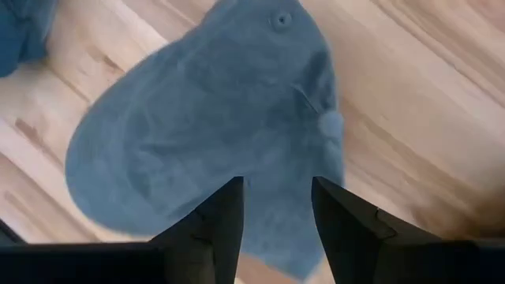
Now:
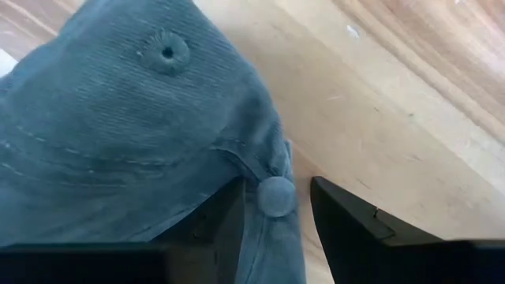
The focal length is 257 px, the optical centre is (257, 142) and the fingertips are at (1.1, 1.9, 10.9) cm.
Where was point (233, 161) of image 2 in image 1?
[302, 100]
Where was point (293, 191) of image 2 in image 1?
[343, 123]
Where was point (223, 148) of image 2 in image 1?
[297, 88]
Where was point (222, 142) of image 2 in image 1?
[298, 82]
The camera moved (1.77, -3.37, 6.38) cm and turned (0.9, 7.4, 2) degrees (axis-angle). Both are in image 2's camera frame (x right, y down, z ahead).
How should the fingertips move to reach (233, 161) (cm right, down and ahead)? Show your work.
Match in image 1: (302, 100)
Lens distortion: small
With the camera's turn undone = (302, 100) rotated by (-0.9, -7.4, -2) degrees = (267, 104)
Disparity in y = 104 − 161 = -57 px
Pixels from centre = 104 − 142 = -38 px
Depth = (focal length × move down − pixels from centre × move ahead) ÷ disparity = (257 × (-3.37) − (-38) × 6.38) ÷ (-57) = (-866.09 − (-242.44)) ÷ (-57) = -623.65 ÷ (-57) = 10.9 cm
Right of the camera = (x − centre x) × depth ÷ focal length = (233 − 257) × 10.9 ÷ 257 = -1.0 cm
Down from the camera = (y − centre y) × depth ÷ focal length = (161 − 142) × 10.9 ÷ 257 = 0.8 cm
From the fingertips = (right, down, depth) − fingertips = (-1.0, 0.8, 10.9) − (1.1, 1.9, 10.9) = (-2.1, -1.1, 0.0) cm
Would closing now pinch that exact spot? maybe
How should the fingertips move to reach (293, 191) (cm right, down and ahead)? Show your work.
Match in image 1: (343, 123)
Lens distortion: small
With the camera's turn undone = (343, 123) rotated by (-0.9, -7.4, -2) degrees = (307, 125)
Disparity in y = 125 − 191 = -66 px
Pixels from centre = 125 − 142 = -17 px
Depth = (focal length × move down − pixels from centre × move ahead) ÷ disparity = (257 × (-3.37) − (-17) × 6.38) ÷ (-66) = (-866.09 − (-108.46)) ÷ (-66) = -757.63 ÷ (-66) = 11.5 cm
Right of the camera = (x − centre x) × depth ÷ focal length = (293 − 257) × 11.5 ÷ 257 = 1.6 cm
Down from the camera = (y − centre y) × depth ÷ focal length = (191 − 142) × 11.5 ÷ 257 = 2.2 cm
From the fingertips = (right, down, depth) − fingertips = (1.6, 2.2, 11.5) − (1.1, 1.9, 10.9) = (0.5, 0.3, 0.6) cm
Would closing now pinch that exact spot? yes
